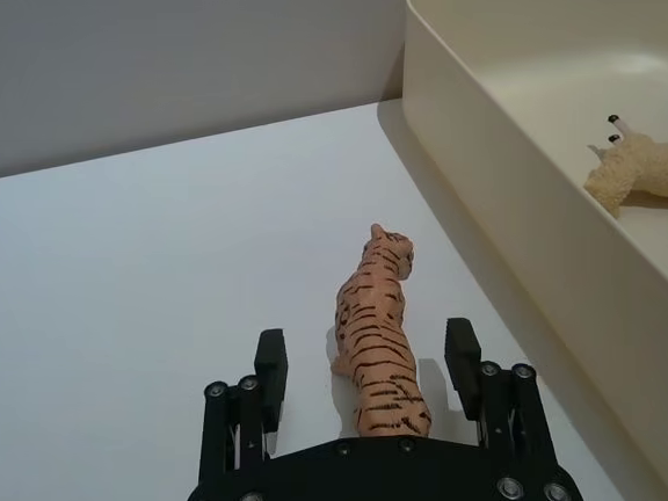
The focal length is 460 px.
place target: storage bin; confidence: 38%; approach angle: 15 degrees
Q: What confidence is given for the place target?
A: The confidence given for the storage bin is 38%.
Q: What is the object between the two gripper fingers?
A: A toy tiger
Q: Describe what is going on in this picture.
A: A black gripper is positioned over a striped toy animal on a white surface, with one finger on either side of it. To the right is a cream bin with another toy animal lying inside, and a plain grey wall is in the background.
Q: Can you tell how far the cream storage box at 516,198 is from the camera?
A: About 203 mm
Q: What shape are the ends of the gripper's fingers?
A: Roughly rectangular blocks
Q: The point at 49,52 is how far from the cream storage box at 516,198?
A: About 231 mm
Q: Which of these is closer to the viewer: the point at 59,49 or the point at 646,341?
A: The point at 646,341
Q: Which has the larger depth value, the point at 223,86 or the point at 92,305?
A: The point at 223,86
